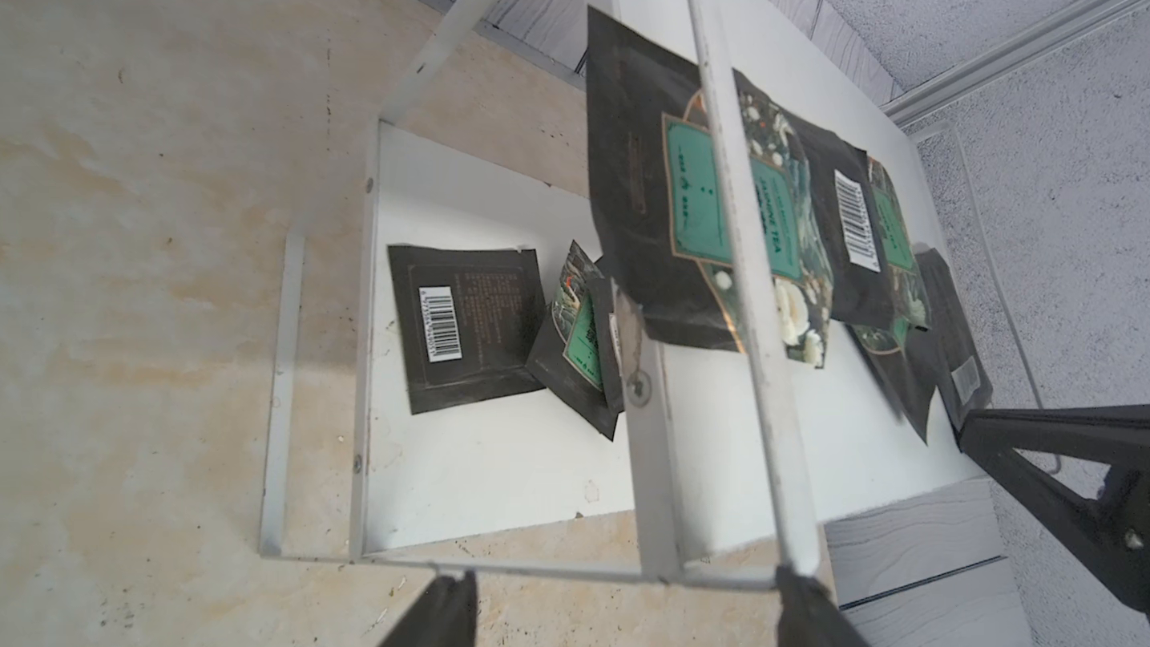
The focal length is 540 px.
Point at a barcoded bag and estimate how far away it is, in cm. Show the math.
Location: (466, 294)
Endpoints: (462, 251), (483, 399)
Span in pixels = sqrt((483 - 462)**2 + (399 - 251)**2) = 149 px
Actual span ~ 7.5 cm
Distance from the camera = focal length * actual span / span in pixels = 540 * 7.5 / 149 = 27.2 cm
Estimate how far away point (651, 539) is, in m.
0.115
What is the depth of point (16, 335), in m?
0.283
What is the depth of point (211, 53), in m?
0.385
